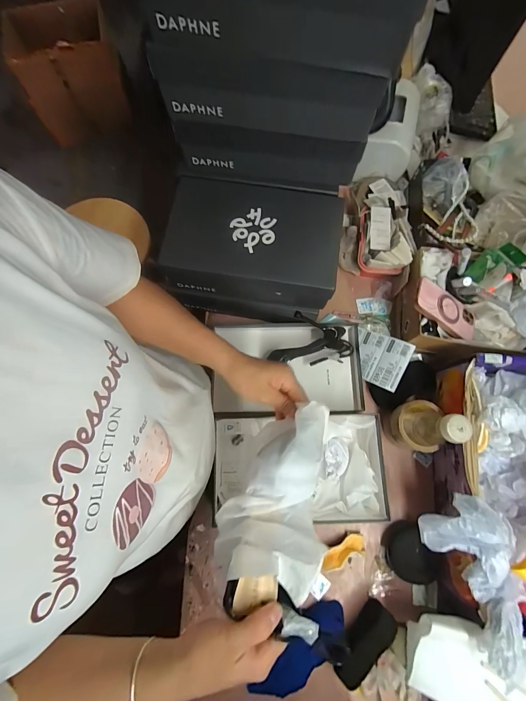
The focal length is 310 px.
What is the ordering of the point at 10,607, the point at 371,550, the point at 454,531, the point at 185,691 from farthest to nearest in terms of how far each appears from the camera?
the point at 371,550 > the point at 454,531 > the point at 185,691 > the point at 10,607

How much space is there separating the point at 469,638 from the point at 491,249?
2.049 feet

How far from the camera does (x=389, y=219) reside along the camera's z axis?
26.23 inches

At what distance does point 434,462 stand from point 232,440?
398 millimetres

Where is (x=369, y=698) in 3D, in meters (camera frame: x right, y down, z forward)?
(0.171, 0.562, 0.498)

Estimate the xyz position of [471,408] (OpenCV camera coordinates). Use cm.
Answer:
(33.4, 9.3, 49.3)

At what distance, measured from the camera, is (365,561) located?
0.56 meters

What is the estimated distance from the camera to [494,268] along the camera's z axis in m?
0.55

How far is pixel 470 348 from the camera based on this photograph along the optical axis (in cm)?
55.8

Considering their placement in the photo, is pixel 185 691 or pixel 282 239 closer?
pixel 185 691

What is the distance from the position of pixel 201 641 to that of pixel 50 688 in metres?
0.14

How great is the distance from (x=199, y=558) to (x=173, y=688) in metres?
0.30

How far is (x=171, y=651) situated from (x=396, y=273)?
68.6cm

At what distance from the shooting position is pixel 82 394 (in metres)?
0.23

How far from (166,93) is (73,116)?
1.53 metres

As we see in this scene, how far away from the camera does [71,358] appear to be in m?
0.23

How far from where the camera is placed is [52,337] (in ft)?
0.72

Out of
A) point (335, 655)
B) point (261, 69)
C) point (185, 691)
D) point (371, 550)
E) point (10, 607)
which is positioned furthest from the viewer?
point (371, 550)

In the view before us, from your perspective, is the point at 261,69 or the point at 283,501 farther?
the point at 261,69

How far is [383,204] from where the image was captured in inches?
26.79

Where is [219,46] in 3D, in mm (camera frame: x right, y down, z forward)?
(-51, -356, 361)

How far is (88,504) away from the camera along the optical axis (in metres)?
0.23

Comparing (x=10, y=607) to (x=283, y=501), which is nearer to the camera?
(x=10, y=607)
